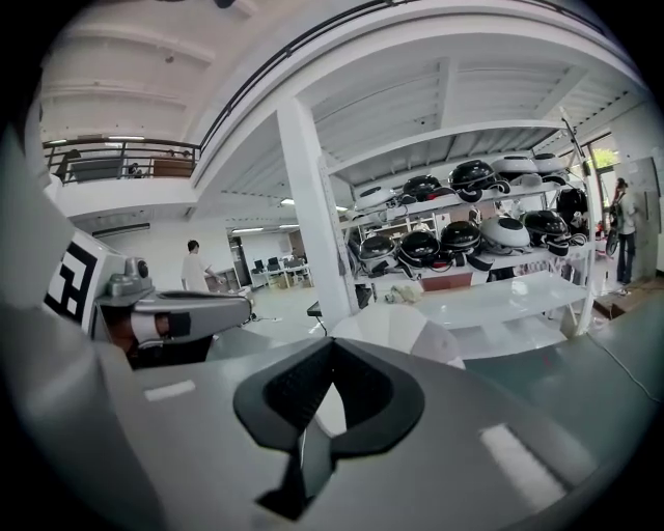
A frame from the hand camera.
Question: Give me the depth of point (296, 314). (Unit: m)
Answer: 3.223 m.

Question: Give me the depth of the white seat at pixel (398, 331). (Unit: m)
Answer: 0.891 m.

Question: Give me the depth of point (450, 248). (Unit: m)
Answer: 0.904 m.

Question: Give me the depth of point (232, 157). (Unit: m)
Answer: 1.502 m.

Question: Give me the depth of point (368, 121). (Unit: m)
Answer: 1.659 m.

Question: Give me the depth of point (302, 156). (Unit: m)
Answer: 0.999 m.

